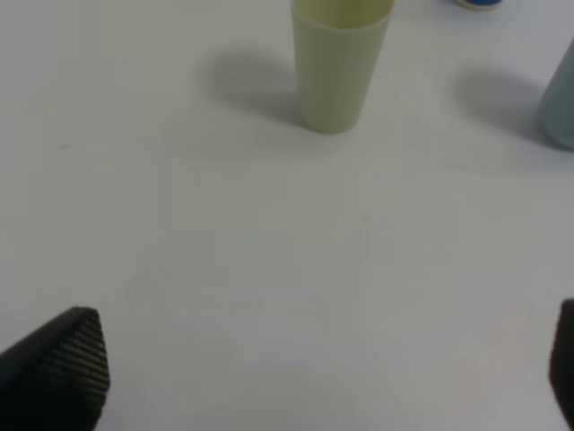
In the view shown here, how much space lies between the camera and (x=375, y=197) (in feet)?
1.348

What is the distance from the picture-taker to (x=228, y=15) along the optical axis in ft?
1.806

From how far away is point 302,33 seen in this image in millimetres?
375

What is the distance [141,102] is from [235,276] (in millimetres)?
197

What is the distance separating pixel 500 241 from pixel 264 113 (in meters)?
0.215

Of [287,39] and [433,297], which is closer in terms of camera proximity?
[433,297]

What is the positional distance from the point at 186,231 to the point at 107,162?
3.82 inches

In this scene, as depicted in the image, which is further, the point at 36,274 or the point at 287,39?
the point at 287,39

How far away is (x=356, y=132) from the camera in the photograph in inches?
17.93

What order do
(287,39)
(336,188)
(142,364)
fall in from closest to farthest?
(142,364) → (336,188) → (287,39)

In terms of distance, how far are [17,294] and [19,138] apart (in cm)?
14.9

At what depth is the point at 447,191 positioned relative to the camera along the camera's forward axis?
41.4 cm

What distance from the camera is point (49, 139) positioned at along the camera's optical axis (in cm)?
44.5

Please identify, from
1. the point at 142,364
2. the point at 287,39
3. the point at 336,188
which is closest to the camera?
the point at 142,364

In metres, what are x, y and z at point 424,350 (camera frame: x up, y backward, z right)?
(-0.084, -0.334, 0.084)

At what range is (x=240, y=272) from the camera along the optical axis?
36.8cm

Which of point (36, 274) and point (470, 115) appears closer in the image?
point (36, 274)

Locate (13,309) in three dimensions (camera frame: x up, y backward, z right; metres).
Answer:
(-0.062, -0.350, -0.174)

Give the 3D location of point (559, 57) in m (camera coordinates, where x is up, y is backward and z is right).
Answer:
(0.145, -0.518, 0.256)

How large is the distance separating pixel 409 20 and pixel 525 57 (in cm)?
11.7

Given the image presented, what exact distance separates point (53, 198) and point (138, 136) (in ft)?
0.278

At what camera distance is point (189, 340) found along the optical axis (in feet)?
1.104

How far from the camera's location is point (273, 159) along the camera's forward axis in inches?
17.12
